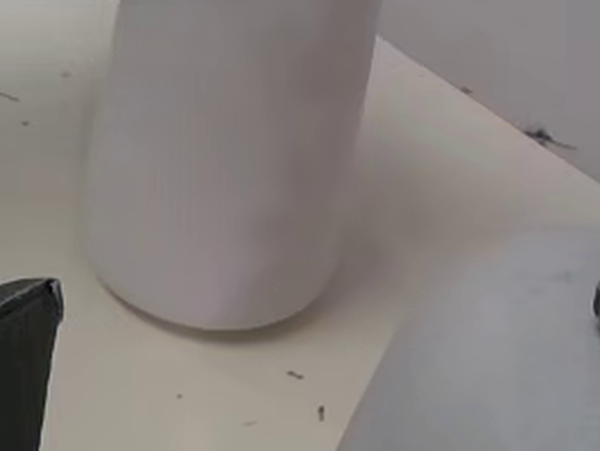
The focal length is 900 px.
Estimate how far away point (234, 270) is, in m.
0.254
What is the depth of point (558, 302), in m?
0.111
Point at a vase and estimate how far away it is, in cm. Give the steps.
Position in the image: (234, 96)
Edges: (115, 26), (367, 71)
Size in the image = √((367 - 115)² + (71 - 26)²) = 256 px
Real size ≈ 6.7 cm
Distance from the camera = focal length · real size / size in the image = 900 · 6.7 / 256 = 23.6 cm
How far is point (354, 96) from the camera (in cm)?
24.1
